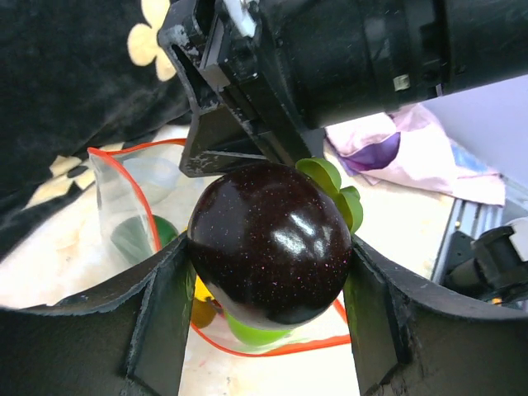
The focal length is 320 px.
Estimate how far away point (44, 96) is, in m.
0.361
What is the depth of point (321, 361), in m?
0.405
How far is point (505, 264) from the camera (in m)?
0.387
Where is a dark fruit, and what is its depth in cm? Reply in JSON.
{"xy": [270, 242], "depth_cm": 10.5}
